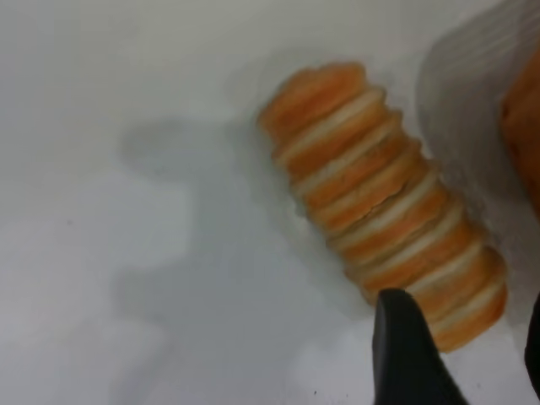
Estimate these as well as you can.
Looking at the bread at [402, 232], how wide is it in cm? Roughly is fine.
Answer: 6 cm
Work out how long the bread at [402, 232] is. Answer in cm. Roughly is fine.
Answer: 14 cm
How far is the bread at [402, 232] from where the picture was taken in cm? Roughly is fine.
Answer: 23 cm
